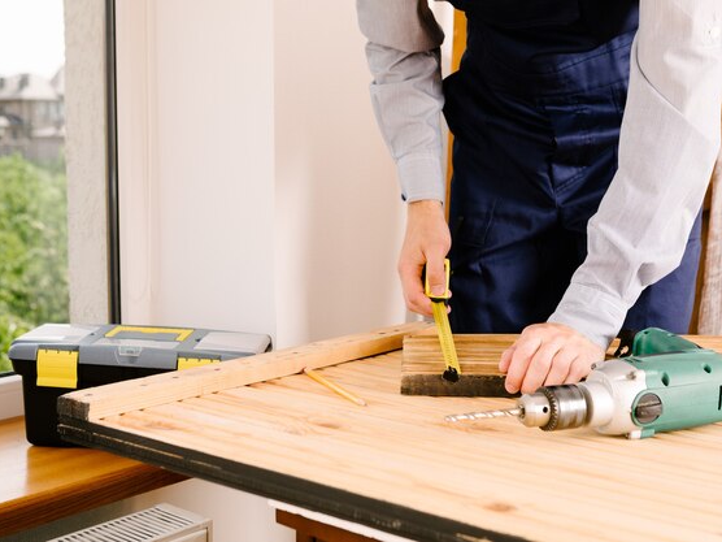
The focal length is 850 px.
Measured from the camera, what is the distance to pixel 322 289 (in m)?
1.62

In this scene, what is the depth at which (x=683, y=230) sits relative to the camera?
3.30 feet

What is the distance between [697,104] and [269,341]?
704 millimetres

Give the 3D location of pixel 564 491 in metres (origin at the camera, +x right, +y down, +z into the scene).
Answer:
(0.16, 0.18, 0.67)

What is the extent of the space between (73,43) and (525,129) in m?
0.88

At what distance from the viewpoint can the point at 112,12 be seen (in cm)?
159

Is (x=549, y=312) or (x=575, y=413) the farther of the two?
(x=549, y=312)

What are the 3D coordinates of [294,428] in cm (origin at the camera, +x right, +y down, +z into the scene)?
(-7, 16, 84)

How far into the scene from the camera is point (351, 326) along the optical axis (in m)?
1.73

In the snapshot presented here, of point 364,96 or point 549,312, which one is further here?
point 364,96

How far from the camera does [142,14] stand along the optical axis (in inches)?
62.2

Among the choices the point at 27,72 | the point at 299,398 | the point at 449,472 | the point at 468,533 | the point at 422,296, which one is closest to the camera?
the point at 468,533

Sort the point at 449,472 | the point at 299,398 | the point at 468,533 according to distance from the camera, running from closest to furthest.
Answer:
the point at 468,533, the point at 449,472, the point at 299,398

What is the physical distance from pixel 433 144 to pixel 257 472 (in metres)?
0.72

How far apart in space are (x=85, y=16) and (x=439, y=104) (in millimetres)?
721

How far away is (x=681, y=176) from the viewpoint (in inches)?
38.1

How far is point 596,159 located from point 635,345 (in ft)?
1.09

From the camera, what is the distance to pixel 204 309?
1575mm

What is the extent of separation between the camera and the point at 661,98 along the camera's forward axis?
0.96m

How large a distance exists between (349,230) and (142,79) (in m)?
0.49

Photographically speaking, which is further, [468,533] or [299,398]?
[299,398]

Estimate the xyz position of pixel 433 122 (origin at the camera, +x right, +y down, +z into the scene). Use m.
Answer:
(0.11, -0.23, 1.32)

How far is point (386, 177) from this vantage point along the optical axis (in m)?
1.82
